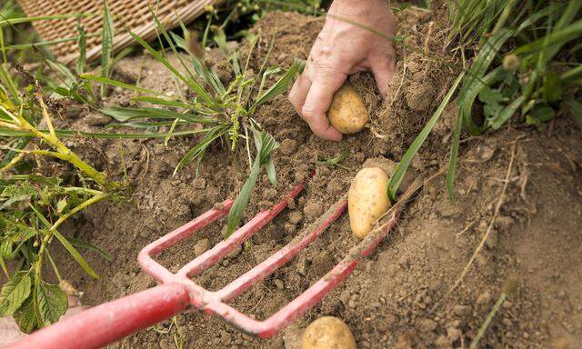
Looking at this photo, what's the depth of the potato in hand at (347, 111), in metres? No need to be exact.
About 0.89 meters
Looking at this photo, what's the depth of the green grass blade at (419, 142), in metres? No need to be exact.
About 0.78 meters
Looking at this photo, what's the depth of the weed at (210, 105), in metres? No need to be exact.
About 0.96 meters
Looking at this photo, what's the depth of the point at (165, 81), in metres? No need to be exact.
About 1.14 meters
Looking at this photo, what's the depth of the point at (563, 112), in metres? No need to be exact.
About 0.74 meters
